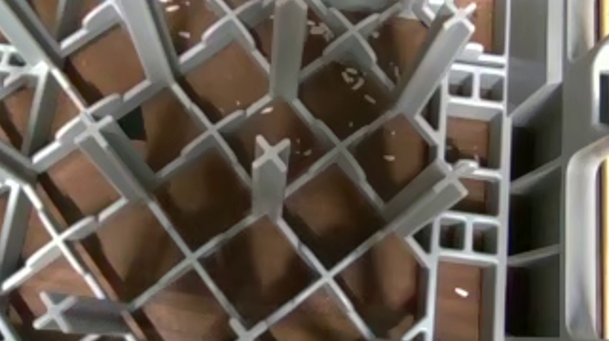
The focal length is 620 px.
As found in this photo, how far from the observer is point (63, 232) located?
0.25 metres

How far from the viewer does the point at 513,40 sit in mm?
280

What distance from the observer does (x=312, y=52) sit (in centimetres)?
28.5

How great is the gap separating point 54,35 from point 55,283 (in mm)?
110

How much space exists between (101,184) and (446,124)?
15.4 cm

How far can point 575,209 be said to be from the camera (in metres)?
0.21

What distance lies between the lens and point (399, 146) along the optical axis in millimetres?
277

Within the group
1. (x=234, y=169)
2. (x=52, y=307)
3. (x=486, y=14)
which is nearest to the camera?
(x=52, y=307)

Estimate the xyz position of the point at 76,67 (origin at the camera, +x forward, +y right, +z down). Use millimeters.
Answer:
(275, -104, -47)

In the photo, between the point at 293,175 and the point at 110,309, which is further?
the point at 293,175

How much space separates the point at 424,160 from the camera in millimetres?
276

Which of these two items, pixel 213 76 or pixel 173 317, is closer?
pixel 173 317

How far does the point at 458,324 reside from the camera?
0.26m

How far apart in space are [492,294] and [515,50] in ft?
0.35

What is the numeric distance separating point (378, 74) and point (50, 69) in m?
0.14

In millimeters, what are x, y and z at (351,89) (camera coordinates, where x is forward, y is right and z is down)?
(284, 21, -37)

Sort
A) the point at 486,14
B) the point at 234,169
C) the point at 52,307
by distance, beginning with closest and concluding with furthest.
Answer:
the point at 52,307 < the point at 234,169 < the point at 486,14

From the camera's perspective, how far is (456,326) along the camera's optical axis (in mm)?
258

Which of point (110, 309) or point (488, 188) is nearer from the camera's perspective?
point (110, 309)

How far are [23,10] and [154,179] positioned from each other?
0.08m

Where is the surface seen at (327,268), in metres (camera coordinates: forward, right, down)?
(0.260, 0.009, 0.041)

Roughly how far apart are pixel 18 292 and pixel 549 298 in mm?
206

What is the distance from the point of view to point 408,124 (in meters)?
0.28
